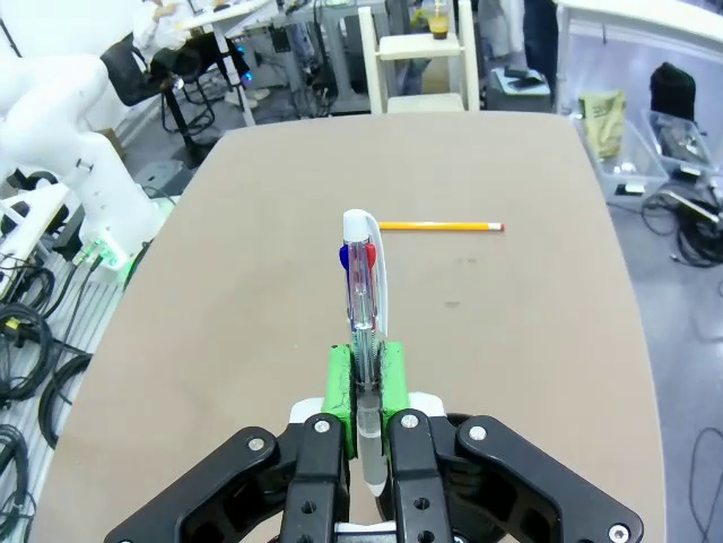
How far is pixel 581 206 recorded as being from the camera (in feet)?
1.425

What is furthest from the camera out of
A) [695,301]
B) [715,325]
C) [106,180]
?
[695,301]

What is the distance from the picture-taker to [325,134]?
617 mm

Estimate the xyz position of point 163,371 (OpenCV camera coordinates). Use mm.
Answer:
(-206, 93, 385)

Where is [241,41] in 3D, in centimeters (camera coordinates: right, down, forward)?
(-85.7, -170.7, 247.5)

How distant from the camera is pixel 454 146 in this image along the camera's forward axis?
0.544 metres

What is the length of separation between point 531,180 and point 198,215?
450mm

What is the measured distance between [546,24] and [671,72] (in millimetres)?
827

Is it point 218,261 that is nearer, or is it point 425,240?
point 425,240

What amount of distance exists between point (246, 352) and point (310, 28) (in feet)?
7.056

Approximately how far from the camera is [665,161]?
5.102ft

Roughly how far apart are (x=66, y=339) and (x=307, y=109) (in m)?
1.938

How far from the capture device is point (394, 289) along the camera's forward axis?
1.330ft

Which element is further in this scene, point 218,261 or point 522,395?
point 218,261

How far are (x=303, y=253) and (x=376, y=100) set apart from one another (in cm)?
118.9

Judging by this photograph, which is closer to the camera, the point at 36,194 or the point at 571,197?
the point at 571,197

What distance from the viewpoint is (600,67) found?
8.453 ft

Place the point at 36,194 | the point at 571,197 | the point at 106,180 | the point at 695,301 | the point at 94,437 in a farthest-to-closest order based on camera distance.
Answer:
the point at 695,301, the point at 36,194, the point at 106,180, the point at 571,197, the point at 94,437

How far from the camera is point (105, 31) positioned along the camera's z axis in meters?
2.072

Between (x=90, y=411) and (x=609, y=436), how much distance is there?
0.506 metres

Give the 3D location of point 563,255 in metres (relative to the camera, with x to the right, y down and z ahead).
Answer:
(0.211, -0.028, 0.395)

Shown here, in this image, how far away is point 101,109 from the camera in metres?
2.354

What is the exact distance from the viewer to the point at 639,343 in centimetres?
31.6
